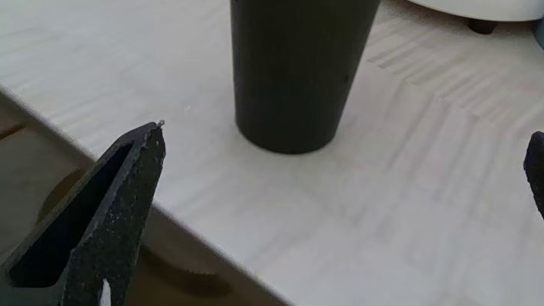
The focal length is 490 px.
camera to point (57, 102) distance pls
I need it in centimeters.
Answer:
31.1 centimeters
depth check: point (261, 140) vs point (77, 24), which is farther
Answer:
Point (77, 24)
Estimate, in the real 3D scene, the distance from point (30, 168) to point (77, 24). I need it in centimeters.
Answer:
100.2 centimeters
Say whether point (73, 61) sits closer to the lens than point (342, 14) does. (Y/N)
Answer:
N
Give me the range from the camera to point (30, 168). I need it in centimeters.
Answer:
126.4 centimeters
